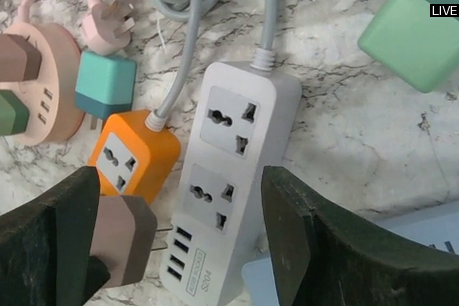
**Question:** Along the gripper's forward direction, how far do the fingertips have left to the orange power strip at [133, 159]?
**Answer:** Approx. 3 inches

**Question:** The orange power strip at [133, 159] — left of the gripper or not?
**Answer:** Yes

